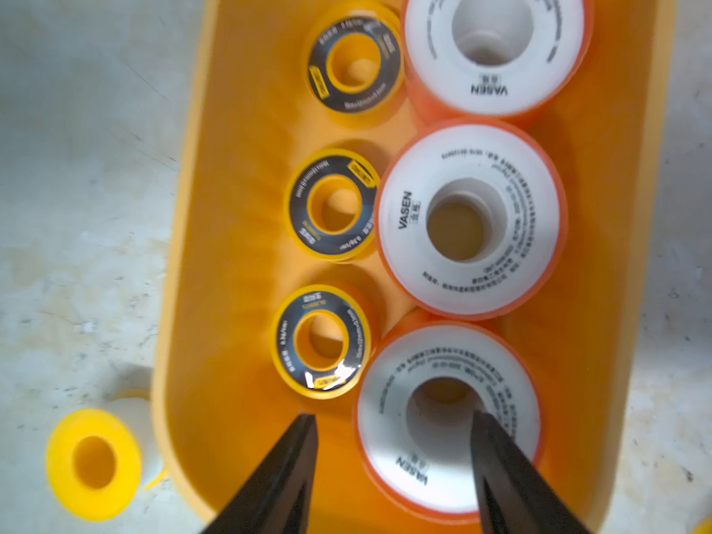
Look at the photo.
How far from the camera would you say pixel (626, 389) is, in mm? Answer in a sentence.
The camera is 85mm from pixel (626, 389).
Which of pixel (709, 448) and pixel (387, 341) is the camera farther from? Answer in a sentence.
Pixel (709, 448) is the farther one.
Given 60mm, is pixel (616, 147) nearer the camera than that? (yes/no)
no
